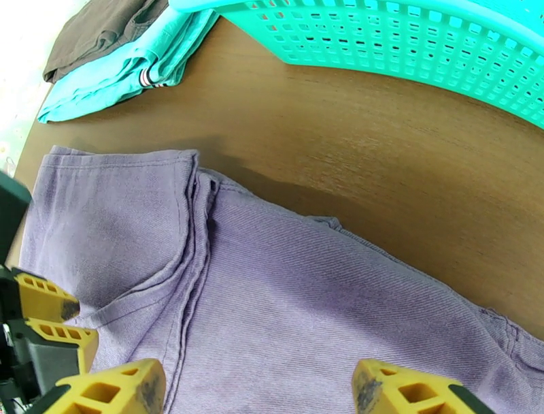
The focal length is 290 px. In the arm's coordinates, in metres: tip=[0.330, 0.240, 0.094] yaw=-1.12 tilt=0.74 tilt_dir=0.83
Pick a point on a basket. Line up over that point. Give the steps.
Basket: pixel (363, 30)
Spot straight below the gripper: (314, 332)
Error right in the picture ≈ 0.050 m
Error up in the picture ≈ 0.158 m
Picture right, in the arm's axes = (cos(yaw), sin(yaw)) = (cos(-1.12), sin(-1.12)) = (0.436, -0.900)
Picture up, in the arm's axes = (-sin(yaw), cos(yaw)) = (0.900, 0.436)
Move = error right × picture right + error up × picture up = 0.050 × (0.436, -0.900) + 0.158 × (0.900, 0.436) = (0.164, 0.024) m
Goal = tip + move = (0.330, 0.240) + (0.164, 0.024) = (0.494, 0.264) m
Distance to move = √(0.164² + 0.024²) = 0.166 m
Already lined up (within 0.02 m)? 0.166 ≥ 0.02, so no
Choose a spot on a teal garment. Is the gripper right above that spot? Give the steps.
Teal garment: pixel (151, 60)
Spot straight below the gripper: (314, 332)
Error right in the picture ≈ -0.123 m
Error up in the picture ≈ 0.218 m
Picture right, in the arm's axes = (cos(yaw), sin(yaw)) = (cos(-1.12), sin(-1.12)) = (0.436, -0.900)
Picture up, in the arm's axes = (-sin(yaw), cos(yaw)) = (0.900, 0.436)
Move = error right × picture right + error up × picture up = -0.123 × (0.436, -0.900) + 0.218 × (0.900, 0.436) = (0.143, 0.206) m
Goal = tip + move = (0.330, 0.240) + (0.143, 0.206) = (0.473, 0.446) m
Distance to move = √(0.143² + 0.206²) = 0.251 m
Lined up (within 0.02 m)? 0.251 ≥ 0.02, so no
